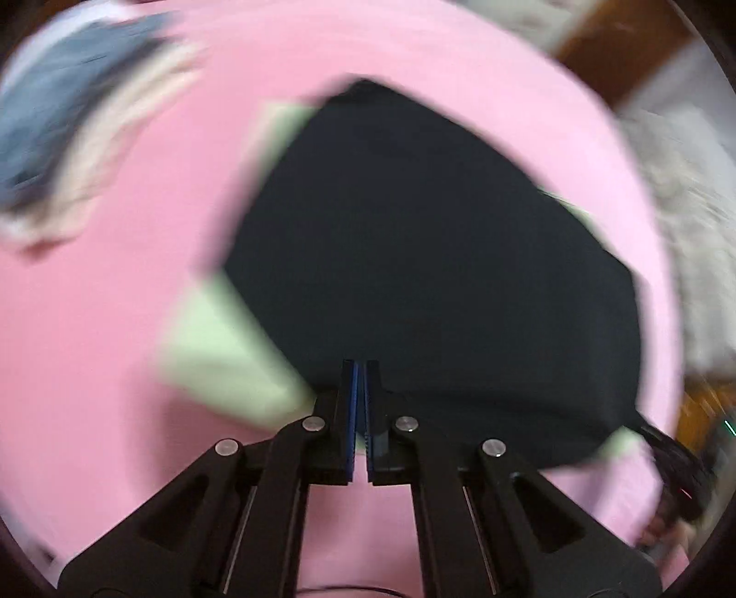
What's the 3D distance the spot at (329,446) to the black garment seen at (437,276) in centimetres? Round it. It may not be in the frame, in which case answer "NOT_FOUND".

15 cm

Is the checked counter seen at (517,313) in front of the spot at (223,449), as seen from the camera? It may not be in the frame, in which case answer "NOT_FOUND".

NOT_FOUND

Work out how far the spot at (333,481) is from the camera's viewpoint. Use centimetres. Round it.

7 cm

Are the camera and the spot at (319,475) more than 10 cm apart?

no

